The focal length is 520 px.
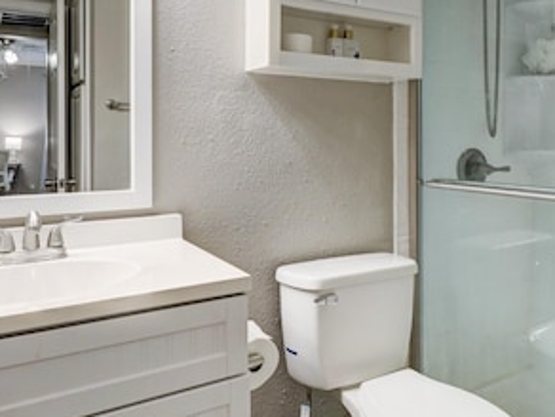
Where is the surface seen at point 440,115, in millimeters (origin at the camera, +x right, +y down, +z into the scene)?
(612, -355, 1921)

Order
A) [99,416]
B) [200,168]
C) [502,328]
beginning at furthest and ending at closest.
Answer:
1. [502,328]
2. [200,168]
3. [99,416]

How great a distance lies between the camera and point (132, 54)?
4.71ft

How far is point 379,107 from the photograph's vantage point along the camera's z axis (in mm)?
1909

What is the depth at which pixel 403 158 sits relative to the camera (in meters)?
1.98

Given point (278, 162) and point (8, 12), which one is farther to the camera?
point (278, 162)

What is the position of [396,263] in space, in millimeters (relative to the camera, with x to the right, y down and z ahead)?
(396, 172, 1760)

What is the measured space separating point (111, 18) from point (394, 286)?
1194 mm

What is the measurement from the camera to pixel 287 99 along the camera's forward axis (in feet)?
5.58

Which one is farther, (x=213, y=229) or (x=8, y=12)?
(x=213, y=229)

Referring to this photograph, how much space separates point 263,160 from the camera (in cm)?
168

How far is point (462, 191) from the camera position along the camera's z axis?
6.10ft

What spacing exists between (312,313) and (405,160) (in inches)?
28.6

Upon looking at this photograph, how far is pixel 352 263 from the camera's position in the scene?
1.76 m

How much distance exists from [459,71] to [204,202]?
3.38 feet

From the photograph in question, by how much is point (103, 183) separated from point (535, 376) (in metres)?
1.48

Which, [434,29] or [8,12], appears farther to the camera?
[434,29]

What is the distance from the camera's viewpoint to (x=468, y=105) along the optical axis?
1.84m

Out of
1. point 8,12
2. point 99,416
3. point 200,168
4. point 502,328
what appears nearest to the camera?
point 99,416

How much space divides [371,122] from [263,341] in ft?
2.96

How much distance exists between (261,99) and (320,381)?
0.88m

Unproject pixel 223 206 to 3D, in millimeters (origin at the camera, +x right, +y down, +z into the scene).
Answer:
(-164, -14, 1634)

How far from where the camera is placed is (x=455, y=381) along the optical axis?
79.7 inches
